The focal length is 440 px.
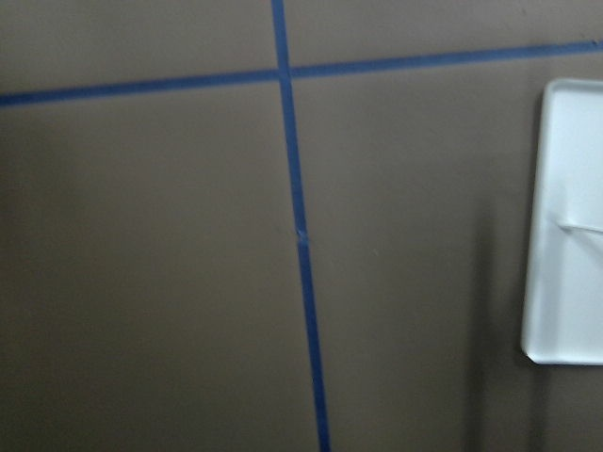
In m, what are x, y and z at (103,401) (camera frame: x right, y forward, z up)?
(-0.173, 0.382, -0.151)

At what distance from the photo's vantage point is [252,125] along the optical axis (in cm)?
36.4

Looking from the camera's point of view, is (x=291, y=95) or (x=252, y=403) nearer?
(x=291, y=95)

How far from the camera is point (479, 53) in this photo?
0.366 meters

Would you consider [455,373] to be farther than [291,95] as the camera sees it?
Yes

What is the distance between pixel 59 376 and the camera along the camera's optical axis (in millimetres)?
378

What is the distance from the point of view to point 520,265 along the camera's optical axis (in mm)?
385

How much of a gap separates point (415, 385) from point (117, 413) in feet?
0.865

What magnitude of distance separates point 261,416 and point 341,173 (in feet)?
0.739

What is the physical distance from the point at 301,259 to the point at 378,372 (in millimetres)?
123

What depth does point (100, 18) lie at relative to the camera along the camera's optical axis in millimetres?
351

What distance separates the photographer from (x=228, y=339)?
381 mm

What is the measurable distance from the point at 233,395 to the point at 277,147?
22.0cm

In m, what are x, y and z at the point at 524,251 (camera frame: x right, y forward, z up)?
(0.195, 0.384, -0.020)

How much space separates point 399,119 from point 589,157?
16.9 cm

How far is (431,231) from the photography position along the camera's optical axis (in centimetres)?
37.9

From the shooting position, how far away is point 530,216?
14.99 inches

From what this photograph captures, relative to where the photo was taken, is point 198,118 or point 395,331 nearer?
point 198,118

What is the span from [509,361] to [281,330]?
0.206 metres

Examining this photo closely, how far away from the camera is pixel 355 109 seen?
36.6cm

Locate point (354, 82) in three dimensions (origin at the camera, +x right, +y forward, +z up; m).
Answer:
(0.044, 0.364, 0.122)
